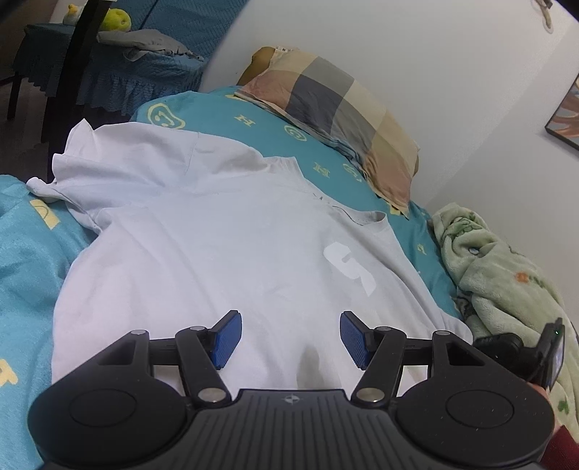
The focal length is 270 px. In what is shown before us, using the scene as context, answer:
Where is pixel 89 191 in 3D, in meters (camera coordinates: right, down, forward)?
(-0.176, -0.053, 0.179)

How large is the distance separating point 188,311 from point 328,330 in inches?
4.98

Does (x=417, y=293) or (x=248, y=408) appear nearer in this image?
(x=248, y=408)

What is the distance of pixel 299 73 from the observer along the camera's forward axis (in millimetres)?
746

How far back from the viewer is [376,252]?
0.412 metres

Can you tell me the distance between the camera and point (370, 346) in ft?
0.344

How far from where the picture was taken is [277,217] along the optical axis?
0.328 meters

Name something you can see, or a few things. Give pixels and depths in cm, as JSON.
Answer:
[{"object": "checked pillow", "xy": [337, 109], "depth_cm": 79.8}, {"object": "white T-shirt", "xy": [232, 260], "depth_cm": 22.8}]

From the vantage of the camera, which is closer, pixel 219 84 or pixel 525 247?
pixel 525 247

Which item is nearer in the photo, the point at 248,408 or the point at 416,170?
the point at 248,408

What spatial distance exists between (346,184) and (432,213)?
89.4 cm

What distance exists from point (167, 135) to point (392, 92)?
3.459ft

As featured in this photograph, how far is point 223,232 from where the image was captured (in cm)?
24.8

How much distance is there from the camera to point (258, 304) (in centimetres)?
21.2

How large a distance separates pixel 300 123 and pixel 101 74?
0.663m

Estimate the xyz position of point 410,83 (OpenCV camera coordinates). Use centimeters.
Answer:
(50.9, -73.6, 93.0)

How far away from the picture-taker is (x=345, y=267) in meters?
0.329

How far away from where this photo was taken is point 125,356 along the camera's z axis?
0.077 meters
